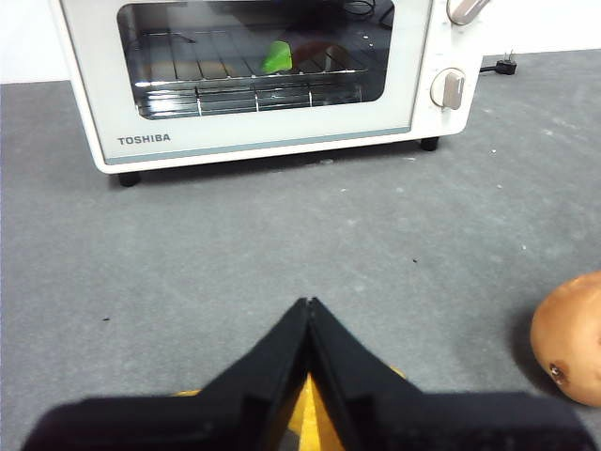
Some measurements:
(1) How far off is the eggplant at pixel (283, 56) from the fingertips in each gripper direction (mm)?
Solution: 22 left, 79 up, 289 forward
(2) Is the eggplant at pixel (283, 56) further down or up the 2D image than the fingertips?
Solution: up
